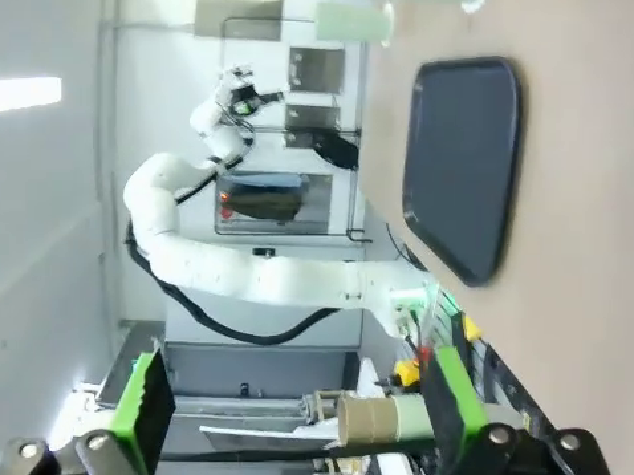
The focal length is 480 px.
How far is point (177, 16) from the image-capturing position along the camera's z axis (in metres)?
3.903

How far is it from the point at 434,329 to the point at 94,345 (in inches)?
146.85

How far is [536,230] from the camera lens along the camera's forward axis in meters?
0.428

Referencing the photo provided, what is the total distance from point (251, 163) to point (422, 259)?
3.772 metres

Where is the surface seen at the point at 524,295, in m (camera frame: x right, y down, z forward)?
(0.206, 0.058, 0.446)

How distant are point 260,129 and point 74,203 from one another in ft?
5.810

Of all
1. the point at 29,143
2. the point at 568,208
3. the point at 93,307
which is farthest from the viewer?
the point at 93,307

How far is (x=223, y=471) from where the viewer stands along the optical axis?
10.528 feet

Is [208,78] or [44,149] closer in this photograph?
[44,149]

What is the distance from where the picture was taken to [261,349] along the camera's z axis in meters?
5.027

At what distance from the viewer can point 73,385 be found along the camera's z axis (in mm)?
3416

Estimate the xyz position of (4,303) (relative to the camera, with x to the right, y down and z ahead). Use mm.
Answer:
(-1832, 401, 2410)

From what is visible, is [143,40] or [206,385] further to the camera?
[206,385]

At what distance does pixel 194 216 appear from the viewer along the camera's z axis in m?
4.452

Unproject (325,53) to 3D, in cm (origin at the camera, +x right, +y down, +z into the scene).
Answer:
(9.0, -166.3, 416.1)

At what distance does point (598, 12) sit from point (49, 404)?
3678 millimetres

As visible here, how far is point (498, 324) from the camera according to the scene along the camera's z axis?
0.495m

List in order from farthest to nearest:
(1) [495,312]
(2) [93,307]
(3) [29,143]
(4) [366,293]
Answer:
(2) [93,307] → (3) [29,143] → (4) [366,293] → (1) [495,312]

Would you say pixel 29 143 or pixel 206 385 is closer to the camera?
pixel 29 143

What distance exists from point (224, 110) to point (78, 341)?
122.77 inches

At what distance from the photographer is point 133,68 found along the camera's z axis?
3960 millimetres

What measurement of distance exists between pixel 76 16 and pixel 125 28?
3.004 ft

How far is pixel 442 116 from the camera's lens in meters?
0.649
